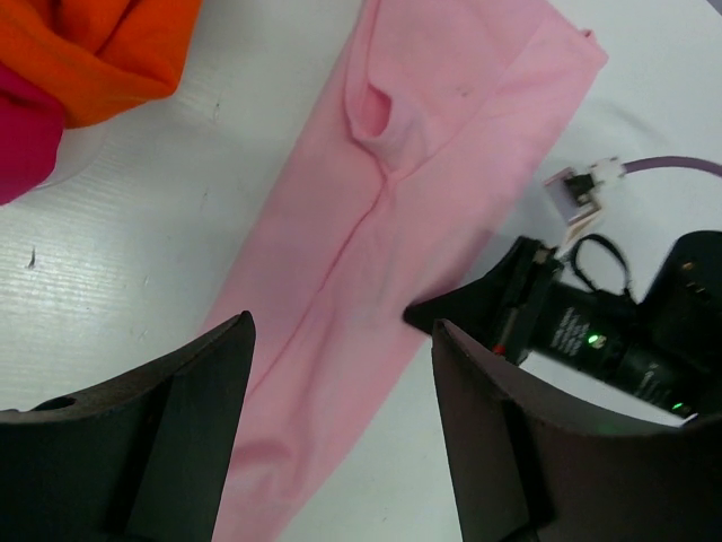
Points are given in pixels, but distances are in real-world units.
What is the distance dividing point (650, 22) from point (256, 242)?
41.4 centimetres

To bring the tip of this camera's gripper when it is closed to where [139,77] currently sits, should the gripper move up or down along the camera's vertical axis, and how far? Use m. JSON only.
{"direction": "up", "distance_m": 0.085}

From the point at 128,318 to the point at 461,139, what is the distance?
0.29m

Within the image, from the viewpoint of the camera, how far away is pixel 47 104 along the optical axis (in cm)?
14.8

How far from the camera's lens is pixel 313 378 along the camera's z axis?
0.37 meters

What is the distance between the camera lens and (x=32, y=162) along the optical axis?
0.474 ft

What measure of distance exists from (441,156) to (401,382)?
0.665ft

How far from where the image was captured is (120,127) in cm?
26.3

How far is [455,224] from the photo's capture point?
38.1 centimetres

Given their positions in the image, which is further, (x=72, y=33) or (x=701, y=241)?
(x=701, y=241)

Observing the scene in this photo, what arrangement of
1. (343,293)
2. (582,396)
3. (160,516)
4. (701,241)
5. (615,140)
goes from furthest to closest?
(582,396)
(615,140)
(343,293)
(701,241)
(160,516)

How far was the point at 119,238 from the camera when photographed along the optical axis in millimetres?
280

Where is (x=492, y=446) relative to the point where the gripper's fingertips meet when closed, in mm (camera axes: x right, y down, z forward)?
(31, 15, -66)

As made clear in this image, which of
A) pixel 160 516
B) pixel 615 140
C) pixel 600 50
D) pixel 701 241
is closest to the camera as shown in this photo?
pixel 160 516

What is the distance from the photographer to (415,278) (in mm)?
379

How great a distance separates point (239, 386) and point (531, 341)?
23.3cm

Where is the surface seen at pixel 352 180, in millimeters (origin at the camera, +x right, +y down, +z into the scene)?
(-5, -70, 332)

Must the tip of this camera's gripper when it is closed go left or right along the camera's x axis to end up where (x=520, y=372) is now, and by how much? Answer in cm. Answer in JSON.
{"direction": "right", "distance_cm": 4.1}

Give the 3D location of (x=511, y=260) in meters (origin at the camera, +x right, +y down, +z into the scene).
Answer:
(0.109, -0.010, 0.316)

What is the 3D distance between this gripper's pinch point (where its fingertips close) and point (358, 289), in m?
0.21

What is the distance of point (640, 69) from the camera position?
1.373 feet

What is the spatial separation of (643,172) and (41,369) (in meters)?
0.56

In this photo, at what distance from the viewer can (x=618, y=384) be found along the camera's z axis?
11.10 inches

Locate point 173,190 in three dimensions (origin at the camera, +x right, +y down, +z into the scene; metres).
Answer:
(-0.121, -0.054, 0.285)

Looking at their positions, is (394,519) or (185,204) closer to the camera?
(185,204)

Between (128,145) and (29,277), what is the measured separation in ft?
0.33

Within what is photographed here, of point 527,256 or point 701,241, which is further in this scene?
point 527,256
